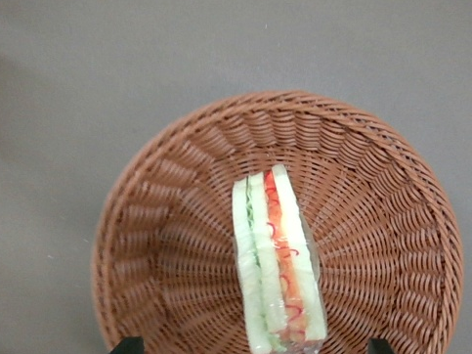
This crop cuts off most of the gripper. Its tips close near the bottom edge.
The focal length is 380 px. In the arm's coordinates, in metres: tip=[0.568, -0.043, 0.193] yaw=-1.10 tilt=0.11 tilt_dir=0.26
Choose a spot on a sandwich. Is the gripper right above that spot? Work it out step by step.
Sandwich: pixel (276, 263)
Spot straight below the gripper: (264, 299)
Offset right in the picture ≈ 0.007 m
Offset up in the picture ≈ 0.020 m
Picture right, in the arm's axes = (cos(yaw), sin(yaw)) = (cos(-1.10), sin(-1.10)) = (0.454, -0.891)
Picture up, in the arm's axes = (-sin(yaw), cos(yaw)) = (0.891, 0.454)
Move = offset right × picture right + offset up × picture up = 0.007 × (0.454, -0.891) + 0.020 × (0.891, 0.454) = (0.021, 0.003) m
Target = tip + move = (0.568, -0.043) + (0.021, 0.003) = (0.589, -0.040) m
Length of the move = √(0.021² + 0.003²) = 0.021 m
Lined up (within 0.02 m)? 0.021 ≥ 0.02, so no
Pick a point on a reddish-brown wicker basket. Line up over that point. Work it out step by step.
Reddish-brown wicker basket: pixel (392, 178)
Spot straight below the gripper: (264, 299)
Offset right in the picture ≈ 0.103 m
Offset up in the picture ≈ 0.078 m
Picture right, in the arm's axes = (cos(yaw), sin(yaw)) = (cos(-1.10), sin(-1.10)) = (0.454, -0.891)
Picture up, in the arm's axes = (-sin(yaw), cos(yaw)) = (0.891, 0.454)
Move = offset right × picture right + offset up × picture up = 0.103 × (0.454, -0.891) + 0.078 × (0.891, 0.454) = (0.116, -0.056) m
Target = tip + move = (0.568, -0.043) + (0.116, -0.056) = (0.684, -0.099) m
Length of the move = √(0.116² + (-0.056)²) = 0.129 m
Already lined up (within 0.02 m)? 0.129 ≥ 0.02, so no
